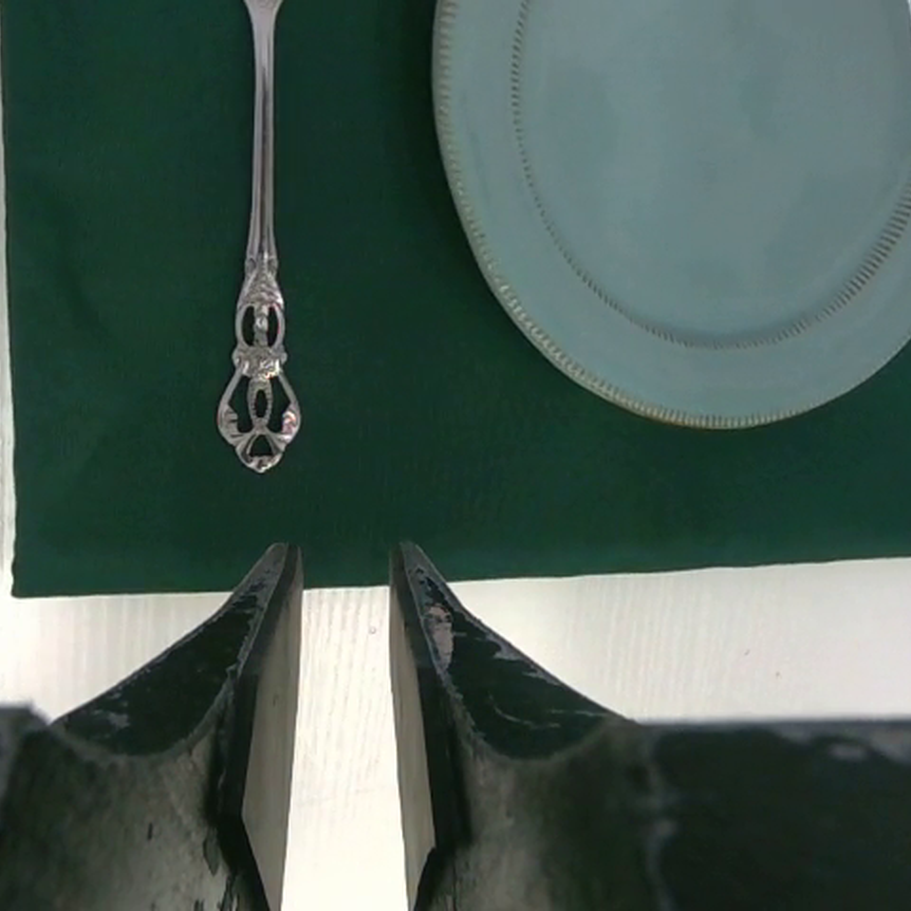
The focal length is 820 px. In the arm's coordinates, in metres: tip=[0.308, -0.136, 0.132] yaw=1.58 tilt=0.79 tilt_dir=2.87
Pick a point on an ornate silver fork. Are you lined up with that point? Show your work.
Ornate silver fork: at (260, 441)
Spot straight below the gripper: (250, 474)
Offset right in the picture ≈ 0.003 m
Offset up in the picture ≈ 0.010 m
Picture right, in the arm's axes = (cos(yaw), sin(yaw)) = (cos(1.58), sin(1.58)) = (-0.009, 1.000)
Picture up, in the arm's axes = (-sin(yaw), cos(yaw)) = (-1.000, -0.009)
Move = offset right · picture right + offset up · picture up = 0.003 · (-0.009, 1.000) + 0.010 · (-1.000, -0.009) = (-0.010, 0.003) m
Goal = tip + move = (0.308, -0.136) + (-0.010, 0.003) = (0.298, -0.133) m
Distance to move = √((-0.010)² + 0.003²) = 0.010 m
Lined up (within 0.02 m)? 0.010 < 0.02, so yes
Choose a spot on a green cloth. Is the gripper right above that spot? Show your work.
Green cloth: at (456, 454)
Spot straight below the gripper: (250, 474)
Offset right in the picture ≈ 0.069 m
Offset up in the picture ≈ 0.002 m
Picture right, in the arm's axes = (cos(yaw), sin(yaw)) = (cos(1.58), sin(1.58)) = (-0.009, 1.000)
Picture up, in the arm's axes = (-sin(yaw), cos(yaw)) = (-1.000, -0.009)
Move = offset right · picture right + offset up · picture up = 0.069 · (-0.009, 1.000) + 0.002 · (-1.000, -0.009) = (-0.003, 0.069) m
Goal = tip + move = (0.308, -0.136) + (-0.003, 0.069) = (0.305, -0.067) m
Distance to move = √((-0.003)² + 0.069²) = 0.069 m
Lined up (within 0.02 m)? 0.069 ≥ 0.02, so no
